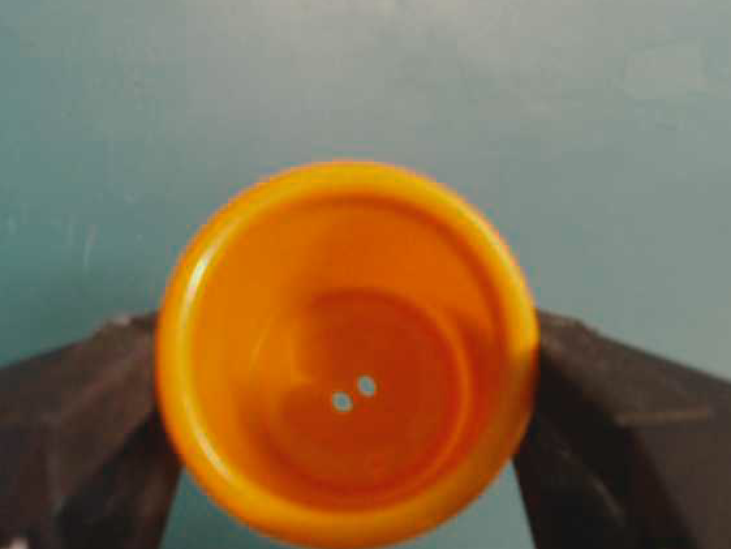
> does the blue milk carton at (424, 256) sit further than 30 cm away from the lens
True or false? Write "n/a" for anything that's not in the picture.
n/a
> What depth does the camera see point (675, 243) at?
22.6 cm
